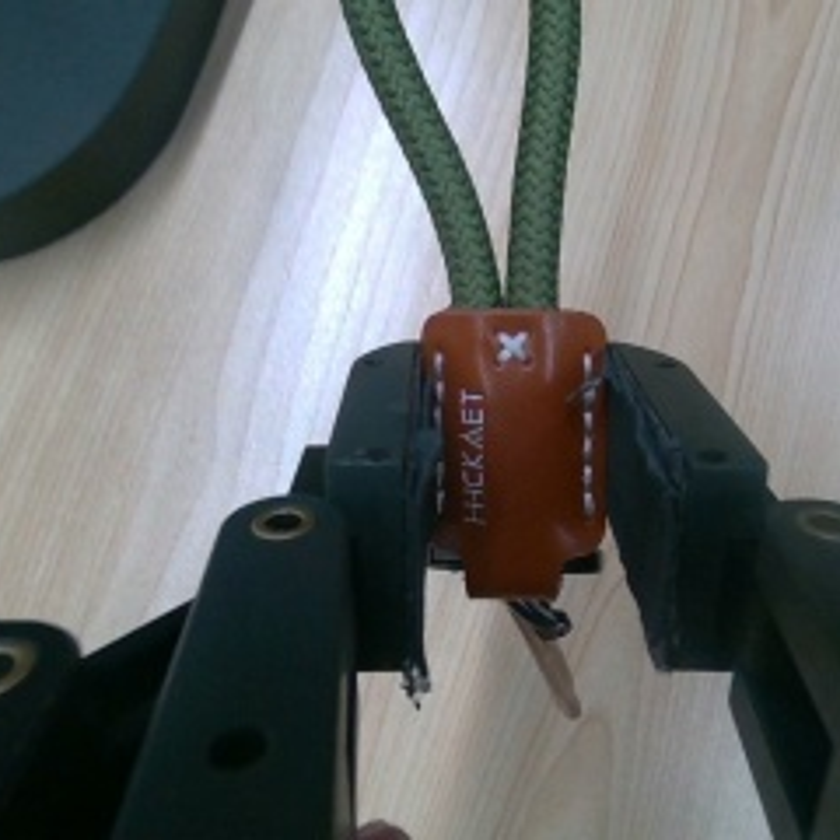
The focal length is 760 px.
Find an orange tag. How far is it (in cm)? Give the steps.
Position in the image: (512, 358)
Edge pixels: (511, 311), (520, 598)
Size in the image = √((520 − 511)² + (598 − 311)²) = 287 px
Physical size ≈ 3.9 cm
Distance from the camera = focal length × physical size ÷ size in the image = 760 × 3.9 ÷ 287 = 10.3 cm
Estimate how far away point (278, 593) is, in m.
0.067
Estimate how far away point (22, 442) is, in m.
0.216
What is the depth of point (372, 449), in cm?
8.3
